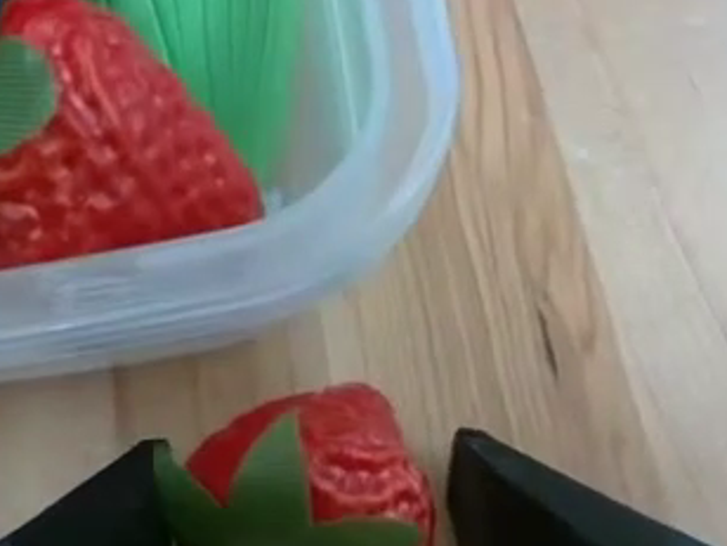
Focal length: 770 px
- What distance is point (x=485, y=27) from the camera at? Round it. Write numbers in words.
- Six inches.
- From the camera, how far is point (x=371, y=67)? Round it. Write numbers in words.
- Three inches.
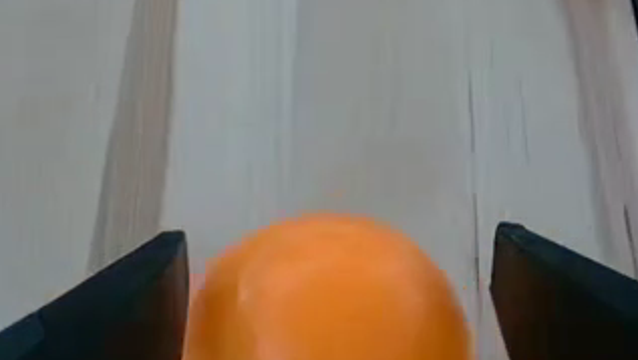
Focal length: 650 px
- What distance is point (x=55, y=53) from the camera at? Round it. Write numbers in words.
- Six inches.
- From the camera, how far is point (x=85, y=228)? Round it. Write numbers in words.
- Six inches.
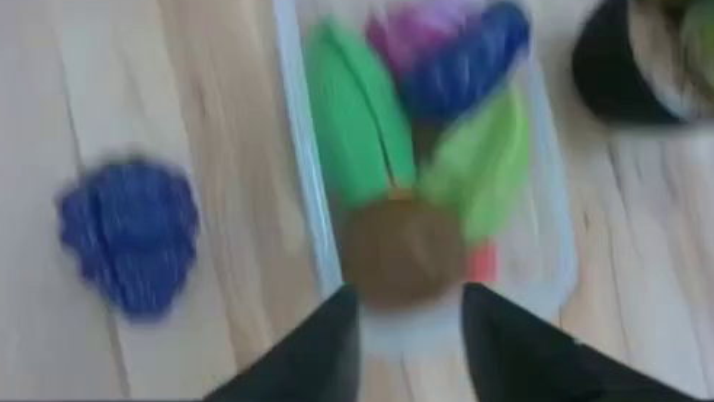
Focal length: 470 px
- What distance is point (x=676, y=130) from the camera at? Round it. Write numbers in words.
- Ten inches.
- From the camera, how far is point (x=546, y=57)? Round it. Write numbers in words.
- Twelve inches.
